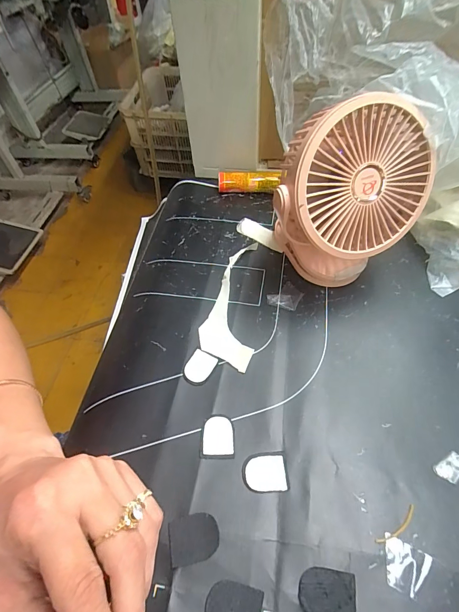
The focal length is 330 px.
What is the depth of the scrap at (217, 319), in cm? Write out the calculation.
Endpoints: (245, 247), (240, 373)
Physical span ≈ 13.3 cm
Span in pixels = √((245 − 240)² + (373 − 247)²) = 126 px
Distance from the camera = focal length × physical span / span in pixels = 330 × 13.3 / 126 = 34.8 cm
